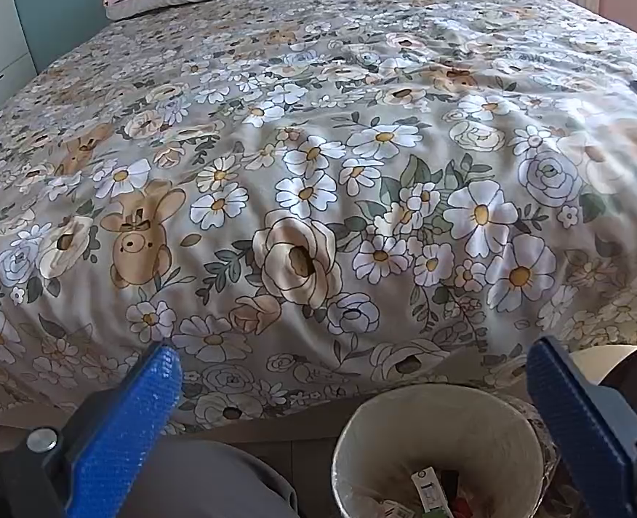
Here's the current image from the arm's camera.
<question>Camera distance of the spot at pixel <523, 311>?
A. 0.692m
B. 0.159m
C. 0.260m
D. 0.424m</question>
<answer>D</answer>
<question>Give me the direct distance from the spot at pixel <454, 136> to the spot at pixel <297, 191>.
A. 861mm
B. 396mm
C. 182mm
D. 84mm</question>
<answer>C</answer>
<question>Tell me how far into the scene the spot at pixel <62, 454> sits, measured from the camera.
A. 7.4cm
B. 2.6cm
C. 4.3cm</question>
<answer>A</answer>
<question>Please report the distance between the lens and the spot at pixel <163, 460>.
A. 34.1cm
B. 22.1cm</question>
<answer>A</answer>
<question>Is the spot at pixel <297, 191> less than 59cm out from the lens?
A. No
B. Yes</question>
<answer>B</answer>
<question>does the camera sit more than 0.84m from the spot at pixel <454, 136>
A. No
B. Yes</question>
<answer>A</answer>
